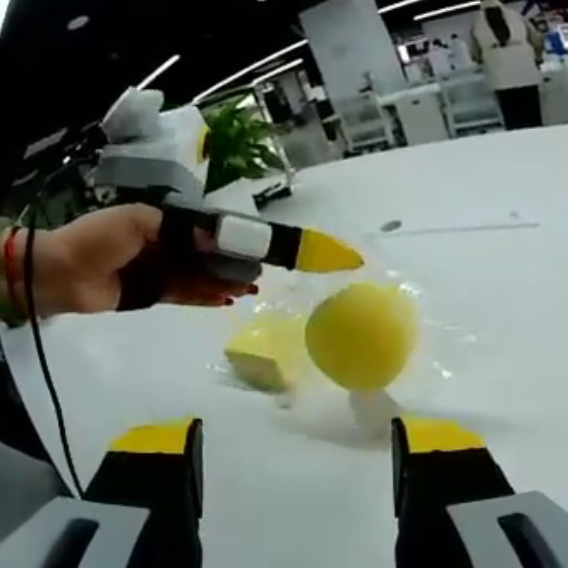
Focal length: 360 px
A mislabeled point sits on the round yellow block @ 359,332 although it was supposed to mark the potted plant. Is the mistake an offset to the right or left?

right

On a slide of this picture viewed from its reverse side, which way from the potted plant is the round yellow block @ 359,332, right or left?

left

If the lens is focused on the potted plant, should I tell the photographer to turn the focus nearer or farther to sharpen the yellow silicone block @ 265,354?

nearer

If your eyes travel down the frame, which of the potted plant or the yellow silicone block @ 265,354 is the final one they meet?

the yellow silicone block

